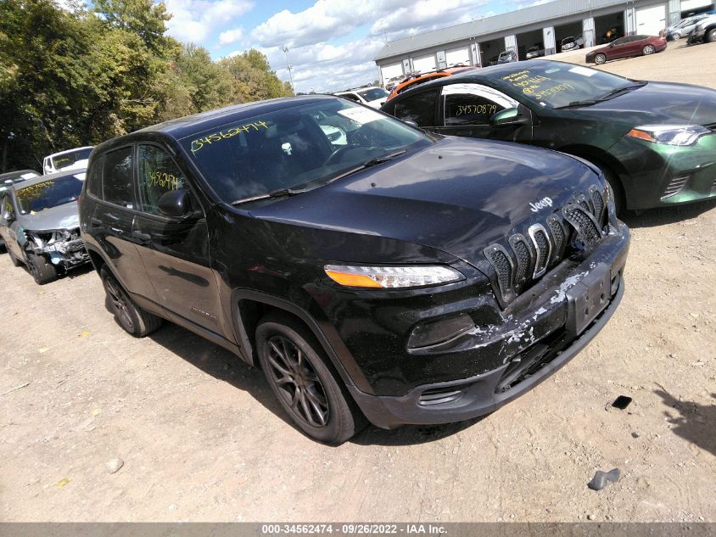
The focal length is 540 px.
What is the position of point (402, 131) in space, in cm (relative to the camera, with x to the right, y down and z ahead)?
(33, -102, 404)

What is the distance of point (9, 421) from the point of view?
4166 mm

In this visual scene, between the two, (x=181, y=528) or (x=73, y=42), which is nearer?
(x=181, y=528)

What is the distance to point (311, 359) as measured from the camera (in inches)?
107

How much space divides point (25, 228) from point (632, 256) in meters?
8.15

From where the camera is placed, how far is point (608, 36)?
189 feet

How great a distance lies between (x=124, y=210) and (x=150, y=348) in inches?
57.9

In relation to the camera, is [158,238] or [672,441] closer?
[672,441]

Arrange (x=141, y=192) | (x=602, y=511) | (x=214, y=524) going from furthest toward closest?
(x=141, y=192) → (x=214, y=524) → (x=602, y=511)

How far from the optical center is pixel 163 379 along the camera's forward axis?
14.1 ft

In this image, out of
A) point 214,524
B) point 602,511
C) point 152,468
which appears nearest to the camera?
point 602,511

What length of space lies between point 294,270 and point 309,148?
4.13ft

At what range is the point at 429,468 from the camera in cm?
273

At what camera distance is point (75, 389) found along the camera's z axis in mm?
4459

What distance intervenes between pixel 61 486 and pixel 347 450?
1.77 metres

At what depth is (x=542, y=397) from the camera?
119 inches

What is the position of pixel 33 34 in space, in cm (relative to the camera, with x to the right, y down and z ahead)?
(-1192, -860, 1981)

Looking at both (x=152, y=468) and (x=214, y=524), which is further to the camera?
(x=152, y=468)

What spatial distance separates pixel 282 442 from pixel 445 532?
1.20 m

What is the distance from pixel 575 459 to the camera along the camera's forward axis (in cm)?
256

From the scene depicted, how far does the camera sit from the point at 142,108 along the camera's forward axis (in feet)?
83.2

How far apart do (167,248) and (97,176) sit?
1.74 meters

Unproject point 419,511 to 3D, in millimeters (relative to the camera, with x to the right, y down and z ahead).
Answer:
(283, 1117, 2482)
